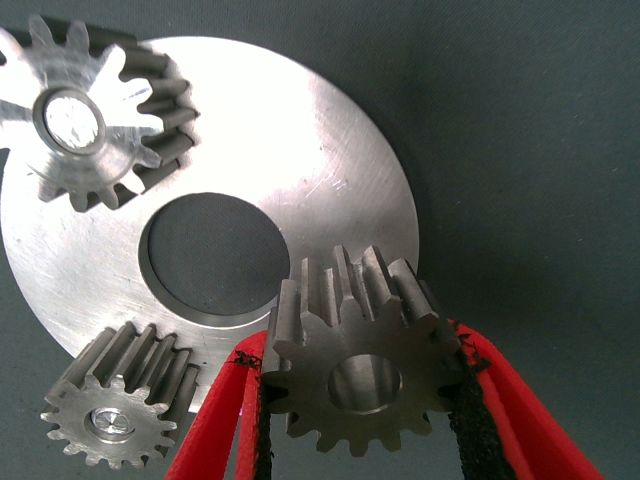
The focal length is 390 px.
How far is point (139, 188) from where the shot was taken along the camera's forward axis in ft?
0.311

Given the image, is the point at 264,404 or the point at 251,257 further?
the point at 251,257

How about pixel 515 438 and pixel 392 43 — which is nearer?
pixel 515 438

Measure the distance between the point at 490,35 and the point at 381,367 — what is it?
100mm

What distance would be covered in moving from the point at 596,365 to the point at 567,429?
0.117 ft

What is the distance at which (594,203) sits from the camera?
0.439 feet

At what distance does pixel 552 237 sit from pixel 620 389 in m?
0.083

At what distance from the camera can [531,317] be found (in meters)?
0.150

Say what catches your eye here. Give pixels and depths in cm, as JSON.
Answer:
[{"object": "smaller gear", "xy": [363, 352], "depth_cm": 7.5}]

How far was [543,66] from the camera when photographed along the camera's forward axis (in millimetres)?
117

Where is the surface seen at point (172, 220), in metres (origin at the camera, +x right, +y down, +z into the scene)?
(-0.053, -0.005, 0.131)

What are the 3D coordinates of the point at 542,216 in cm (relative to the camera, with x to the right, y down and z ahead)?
(7.7, -0.6, 13.5)

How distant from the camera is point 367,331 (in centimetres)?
7.4

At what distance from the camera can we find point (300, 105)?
0.112m

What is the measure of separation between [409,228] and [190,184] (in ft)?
0.236

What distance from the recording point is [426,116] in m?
0.121

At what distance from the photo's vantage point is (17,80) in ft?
0.282

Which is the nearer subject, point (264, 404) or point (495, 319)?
point (264, 404)
